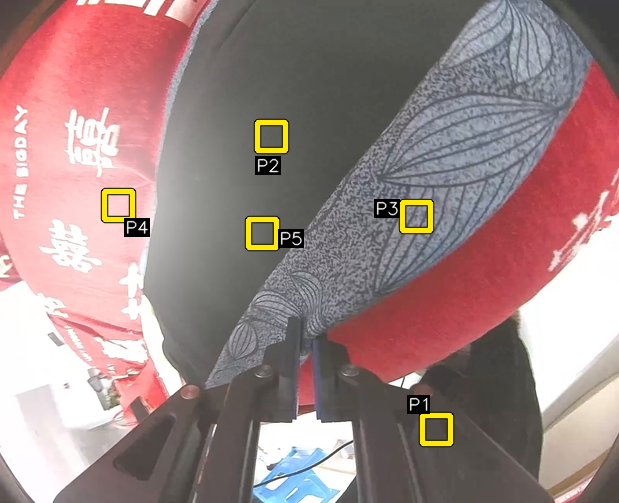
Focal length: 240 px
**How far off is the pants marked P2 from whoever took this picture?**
Maybe 11.6 cm.

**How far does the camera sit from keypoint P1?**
Depth: 4.6 cm.

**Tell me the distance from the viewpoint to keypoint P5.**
Close to 14.6 cm.

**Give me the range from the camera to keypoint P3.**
Its depth is about 8.2 cm.

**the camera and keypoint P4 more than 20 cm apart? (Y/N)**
Y

